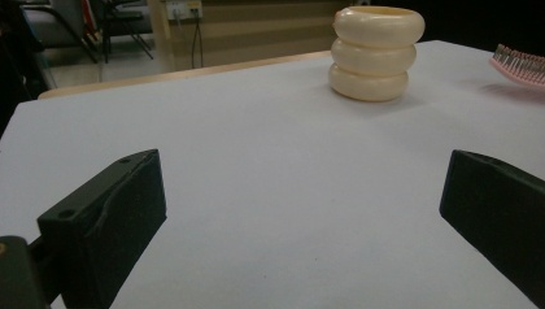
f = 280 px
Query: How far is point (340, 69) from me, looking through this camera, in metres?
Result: 0.355
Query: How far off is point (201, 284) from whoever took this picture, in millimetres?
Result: 151
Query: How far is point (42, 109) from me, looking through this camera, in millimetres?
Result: 327
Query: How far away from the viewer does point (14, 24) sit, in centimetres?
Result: 106.6
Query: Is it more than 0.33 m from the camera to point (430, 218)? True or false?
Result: False
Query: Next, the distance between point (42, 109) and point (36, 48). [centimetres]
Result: 113.4
